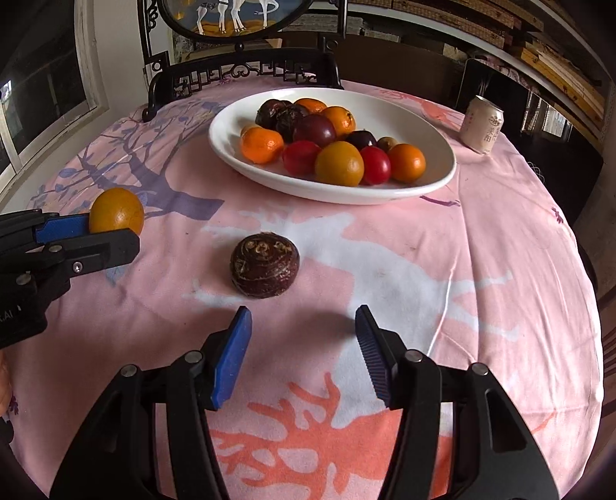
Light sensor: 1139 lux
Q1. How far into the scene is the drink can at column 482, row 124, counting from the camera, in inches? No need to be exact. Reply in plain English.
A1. About 10 inches from the camera.

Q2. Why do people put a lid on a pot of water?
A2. A lid traps heat so the water boils faster.

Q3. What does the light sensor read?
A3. The light sensor reads 1139 lux.

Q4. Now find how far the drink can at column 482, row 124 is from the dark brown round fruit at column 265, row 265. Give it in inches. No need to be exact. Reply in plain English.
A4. 15 inches or so.

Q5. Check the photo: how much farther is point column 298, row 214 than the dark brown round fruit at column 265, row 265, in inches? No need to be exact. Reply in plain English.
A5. Roughly 2 inches.

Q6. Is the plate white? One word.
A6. Yes

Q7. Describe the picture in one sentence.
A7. Robot grippers reach over a table with a patterned pink cloth, where a plate of colorful round fruit sits near a can and a single dark brown fruit.

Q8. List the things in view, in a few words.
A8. Fruit, oval plate, can, tablecloth, chair, grippers

